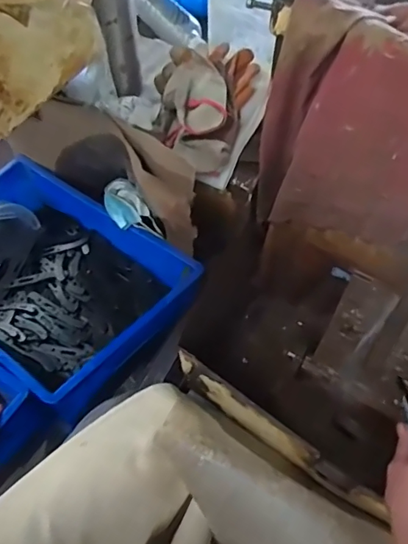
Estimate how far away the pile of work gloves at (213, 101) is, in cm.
68.6
